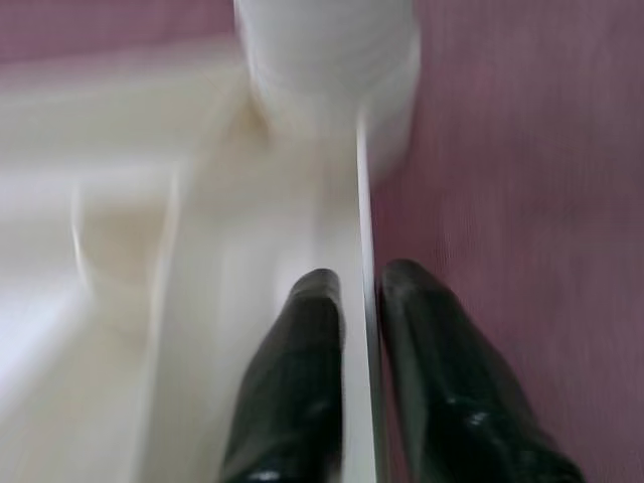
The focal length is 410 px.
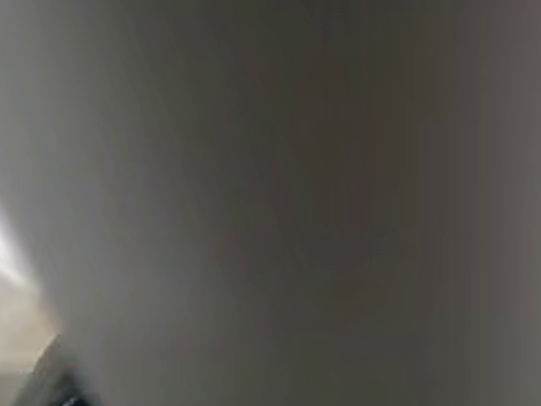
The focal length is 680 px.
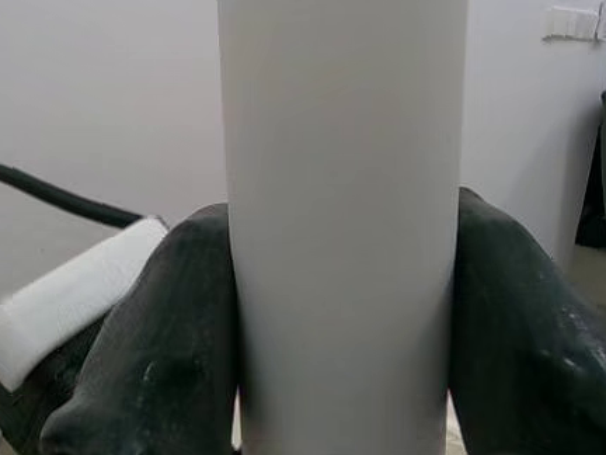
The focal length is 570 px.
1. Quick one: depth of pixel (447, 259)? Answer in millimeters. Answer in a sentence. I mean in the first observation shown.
Looking through the camera, pixel (447, 259) is about 138 mm away.
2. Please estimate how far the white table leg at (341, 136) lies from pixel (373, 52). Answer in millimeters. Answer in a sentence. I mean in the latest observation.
A string stretched from the white table leg at (341, 136) to pixel (373, 52) would measure 10 mm.
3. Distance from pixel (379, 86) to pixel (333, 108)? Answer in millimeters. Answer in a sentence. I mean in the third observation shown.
The estimated distance from pixel (379, 86) to pixel (333, 108) is 6 mm.
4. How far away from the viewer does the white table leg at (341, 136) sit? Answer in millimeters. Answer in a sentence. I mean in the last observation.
The distance from the camera to the white table leg at (341, 136) comes out to 68 mm.
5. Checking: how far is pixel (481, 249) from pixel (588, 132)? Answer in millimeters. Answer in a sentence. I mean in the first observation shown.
distance from pixel (481, 249) to pixel (588, 132) is roughly 58 mm
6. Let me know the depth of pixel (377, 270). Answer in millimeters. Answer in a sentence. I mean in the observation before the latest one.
Pixel (377, 270) sits 63 mm from the camera.
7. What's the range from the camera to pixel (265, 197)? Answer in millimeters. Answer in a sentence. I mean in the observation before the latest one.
Seen from the camera, pixel (265, 197) lies at a depth of 59 mm.
